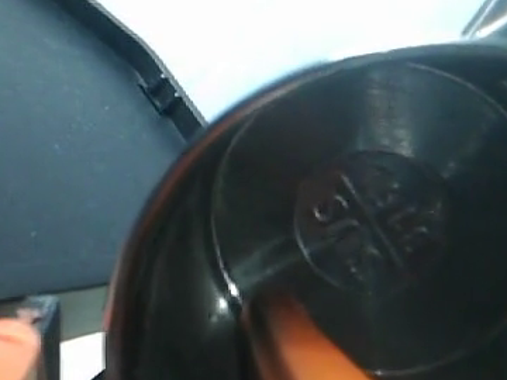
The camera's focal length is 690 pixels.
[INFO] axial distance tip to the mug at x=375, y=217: 15 mm.
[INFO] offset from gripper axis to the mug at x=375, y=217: Right: 40 mm / up: 17 mm.
